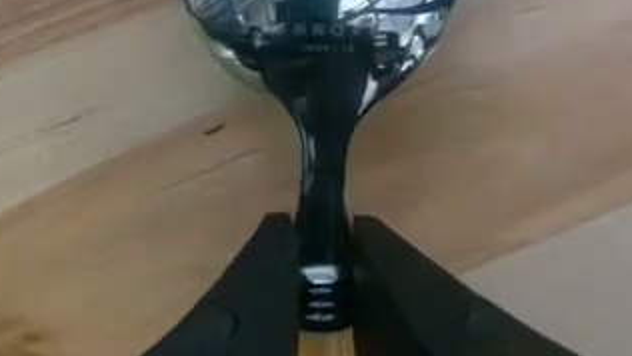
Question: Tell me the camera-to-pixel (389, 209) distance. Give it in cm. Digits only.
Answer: 10.9

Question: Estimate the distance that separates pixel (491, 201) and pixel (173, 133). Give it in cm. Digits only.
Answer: 5.3

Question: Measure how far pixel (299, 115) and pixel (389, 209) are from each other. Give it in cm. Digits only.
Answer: 2.5

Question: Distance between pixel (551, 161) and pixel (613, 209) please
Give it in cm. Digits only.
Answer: 1.3

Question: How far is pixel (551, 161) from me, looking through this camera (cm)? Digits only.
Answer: 10.6

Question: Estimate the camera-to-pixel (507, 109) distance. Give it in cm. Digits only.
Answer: 10.4

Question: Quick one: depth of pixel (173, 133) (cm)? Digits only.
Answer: 10.5

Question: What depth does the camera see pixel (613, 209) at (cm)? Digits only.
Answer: 10.9

